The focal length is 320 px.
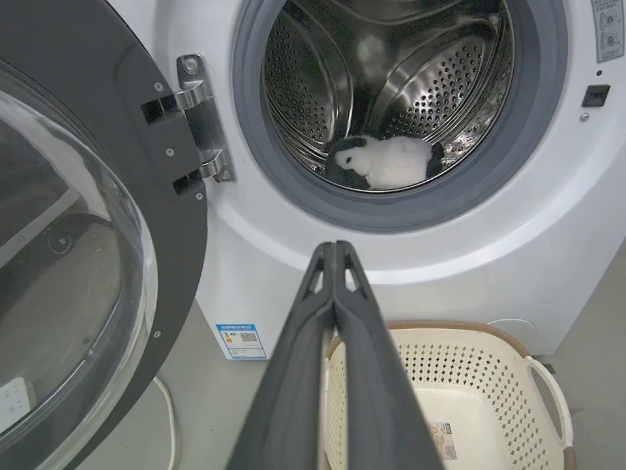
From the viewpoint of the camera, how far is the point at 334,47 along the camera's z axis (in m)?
0.605

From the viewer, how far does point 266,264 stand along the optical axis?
1.514ft

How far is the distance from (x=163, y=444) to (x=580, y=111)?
76.5 cm

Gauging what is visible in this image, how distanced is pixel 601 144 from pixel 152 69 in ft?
1.516

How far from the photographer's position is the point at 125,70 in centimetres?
25.7

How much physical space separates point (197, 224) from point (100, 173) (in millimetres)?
110

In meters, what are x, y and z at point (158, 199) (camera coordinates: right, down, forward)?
(-0.148, -0.034, 0.311)

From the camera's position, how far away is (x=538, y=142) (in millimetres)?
337

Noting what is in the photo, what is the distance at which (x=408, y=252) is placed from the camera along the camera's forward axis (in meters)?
0.449

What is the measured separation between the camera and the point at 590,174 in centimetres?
33.7

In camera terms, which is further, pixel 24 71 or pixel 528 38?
pixel 528 38

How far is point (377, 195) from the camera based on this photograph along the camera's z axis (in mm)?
483

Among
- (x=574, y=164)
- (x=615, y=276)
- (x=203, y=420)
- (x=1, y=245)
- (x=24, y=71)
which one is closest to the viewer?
(x=24, y=71)

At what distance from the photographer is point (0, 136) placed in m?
0.211

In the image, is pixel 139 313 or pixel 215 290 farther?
pixel 215 290

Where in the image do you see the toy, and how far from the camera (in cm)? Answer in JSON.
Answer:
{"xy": [384, 163], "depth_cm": 54.3}

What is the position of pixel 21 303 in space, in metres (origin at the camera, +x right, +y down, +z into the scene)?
(-0.241, 0.057, 0.270)

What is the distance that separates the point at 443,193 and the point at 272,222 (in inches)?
9.22
